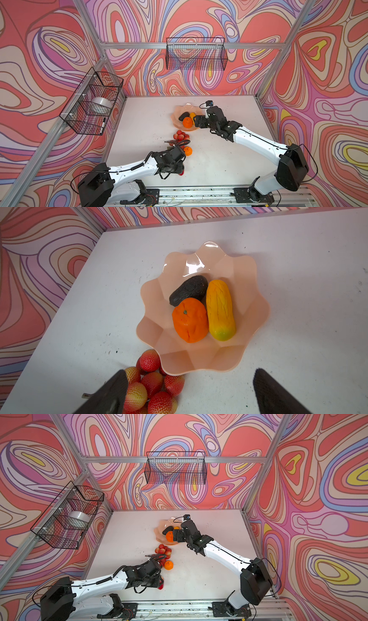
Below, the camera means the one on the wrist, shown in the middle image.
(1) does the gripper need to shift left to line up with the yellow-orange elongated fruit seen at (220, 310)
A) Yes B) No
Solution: B)
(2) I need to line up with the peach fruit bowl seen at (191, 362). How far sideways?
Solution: right by 5 millimetres
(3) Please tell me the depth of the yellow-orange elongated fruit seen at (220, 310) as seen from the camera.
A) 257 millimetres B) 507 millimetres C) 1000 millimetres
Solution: A)
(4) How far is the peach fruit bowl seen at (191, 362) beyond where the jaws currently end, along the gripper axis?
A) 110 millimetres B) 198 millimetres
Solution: A)
